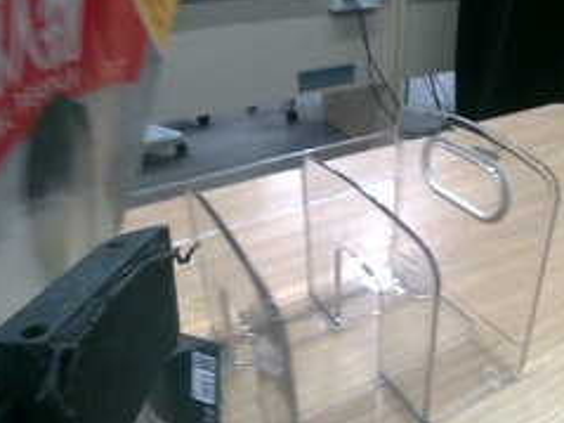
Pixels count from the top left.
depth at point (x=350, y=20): 166.7cm.
